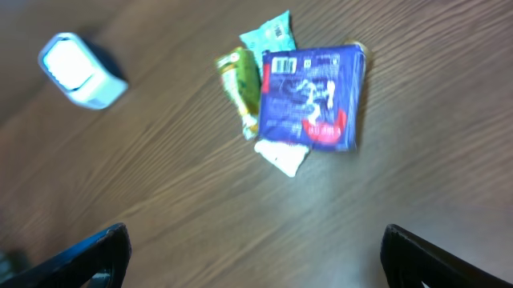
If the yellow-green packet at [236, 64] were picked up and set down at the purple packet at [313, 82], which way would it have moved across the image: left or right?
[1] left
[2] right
[2] right
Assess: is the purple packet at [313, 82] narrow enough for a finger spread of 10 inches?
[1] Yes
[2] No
[1] Yes
